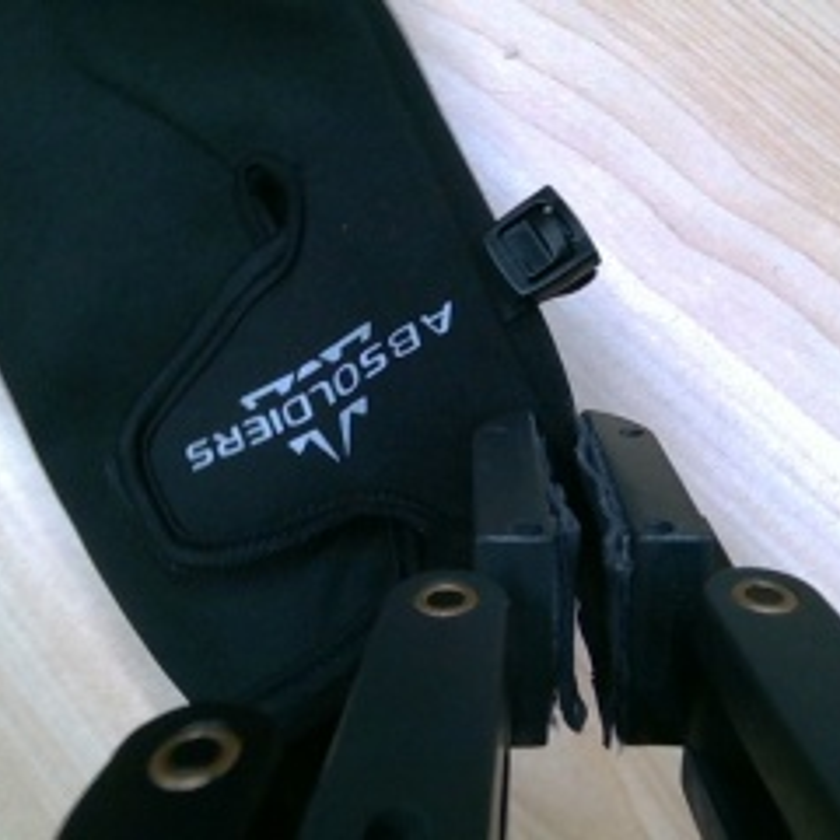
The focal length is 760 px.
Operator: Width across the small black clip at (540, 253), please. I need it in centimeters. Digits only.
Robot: 1.4
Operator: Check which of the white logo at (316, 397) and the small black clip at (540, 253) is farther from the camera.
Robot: white logo
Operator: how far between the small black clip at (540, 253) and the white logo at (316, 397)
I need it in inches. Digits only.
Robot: 2.0
